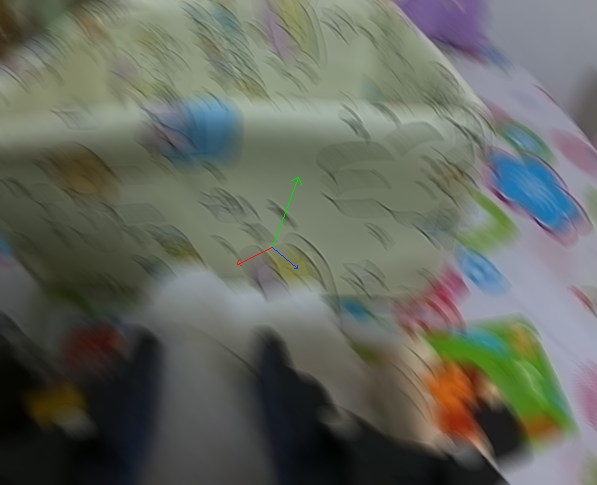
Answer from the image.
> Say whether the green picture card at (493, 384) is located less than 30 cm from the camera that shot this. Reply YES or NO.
YES
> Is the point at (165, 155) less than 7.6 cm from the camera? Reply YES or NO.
NO
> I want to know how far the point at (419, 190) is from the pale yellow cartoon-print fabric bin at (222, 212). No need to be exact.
Approx. 7 cm
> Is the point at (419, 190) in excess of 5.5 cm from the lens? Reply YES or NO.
YES
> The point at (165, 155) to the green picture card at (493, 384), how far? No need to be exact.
Approx. 14 cm
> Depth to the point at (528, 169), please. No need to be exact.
Approx. 27 cm
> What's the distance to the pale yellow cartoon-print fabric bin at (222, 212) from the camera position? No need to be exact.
Approx. 14 cm
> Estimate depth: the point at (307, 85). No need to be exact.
Approx. 25 cm
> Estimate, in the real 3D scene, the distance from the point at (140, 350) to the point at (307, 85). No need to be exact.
Approx. 20 cm
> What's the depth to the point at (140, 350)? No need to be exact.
Approx. 10 cm
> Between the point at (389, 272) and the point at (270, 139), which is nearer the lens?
The point at (270, 139)
